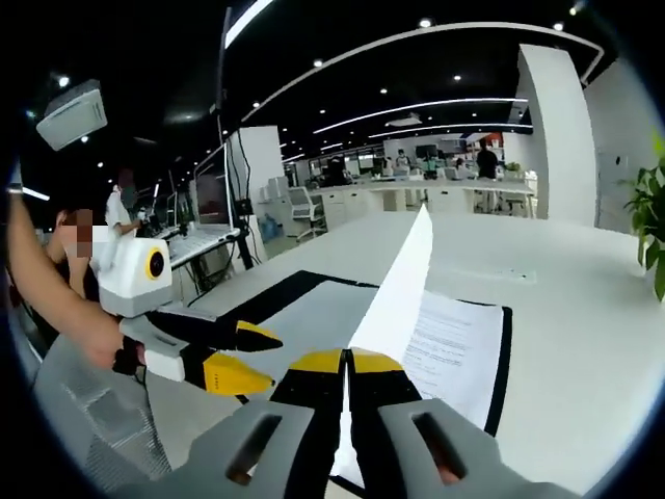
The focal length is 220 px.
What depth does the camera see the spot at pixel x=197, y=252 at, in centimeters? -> 48.0
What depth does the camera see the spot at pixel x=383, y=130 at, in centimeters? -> 533.8
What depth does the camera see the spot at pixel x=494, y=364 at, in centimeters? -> 18.6
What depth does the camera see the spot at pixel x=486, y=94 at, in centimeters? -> 302.3
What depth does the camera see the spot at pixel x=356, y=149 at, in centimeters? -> 555.1
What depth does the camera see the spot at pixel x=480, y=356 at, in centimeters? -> 20.4
